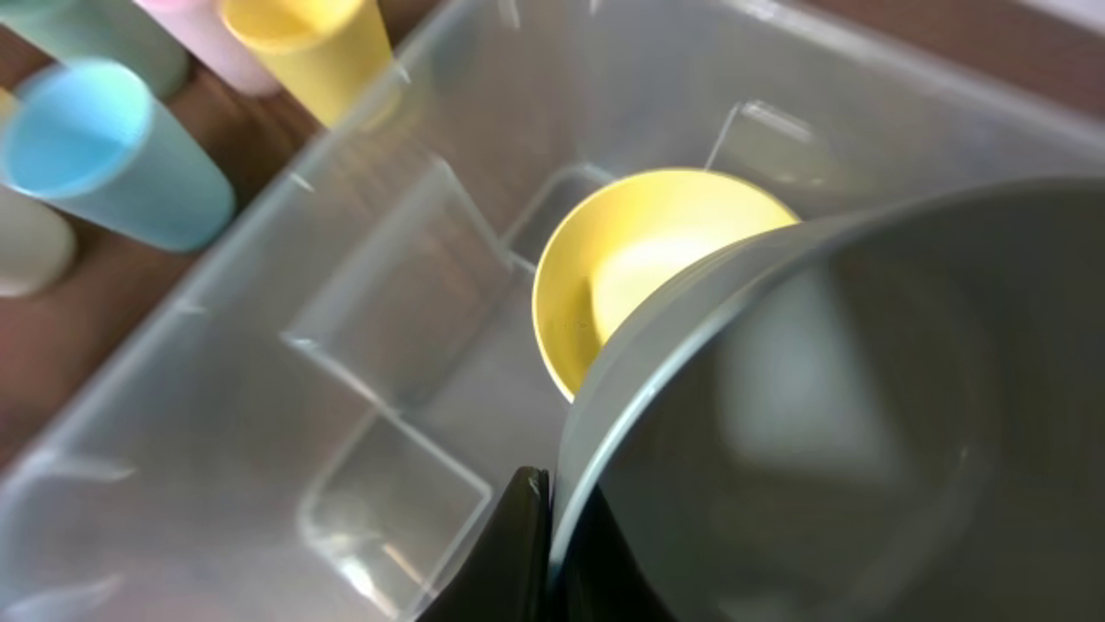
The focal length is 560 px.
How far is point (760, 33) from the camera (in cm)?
17.9
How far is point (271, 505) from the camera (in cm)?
25.4
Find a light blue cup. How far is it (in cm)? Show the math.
Pixel: (147, 170)
Opposite edges: (97, 224), (151, 93)
Span in pixels = sqrt((151 - 97)**2 + (224 - 93)**2) = 142 px
Actual span ~ 7.0 cm
Depth = focal length * actual span / span in pixels = 560 * 7.0 / 142 = 27.6 cm
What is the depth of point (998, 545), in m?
0.123
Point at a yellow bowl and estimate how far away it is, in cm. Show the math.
Pixel: (669, 215)
Opposite edges: (535, 333), (732, 178)
Span in pixels = sqrt((732 - 535)**2 + (333 - 178)**2) = 251 px
Actual span ~ 10.7 cm
Depth = focal length * actual span / span in pixels = 560 * 10.7 / 251 = 23.9 cm
